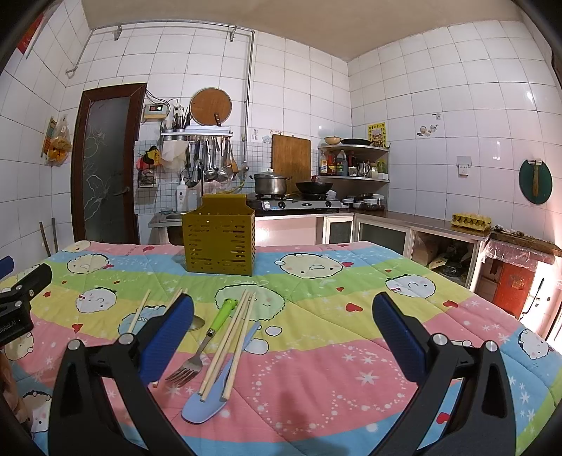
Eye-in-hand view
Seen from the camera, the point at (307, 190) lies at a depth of 5.7 ft.
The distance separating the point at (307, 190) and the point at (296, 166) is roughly 1.4 ft.
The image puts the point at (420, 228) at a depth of 4.0 ft.
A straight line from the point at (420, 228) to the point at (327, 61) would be 7.4 ft long.
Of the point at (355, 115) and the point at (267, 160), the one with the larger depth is the point at (355, 115).
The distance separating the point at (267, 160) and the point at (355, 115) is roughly 4.4 ft.
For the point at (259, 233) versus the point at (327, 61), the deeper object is the point at (327, 61).
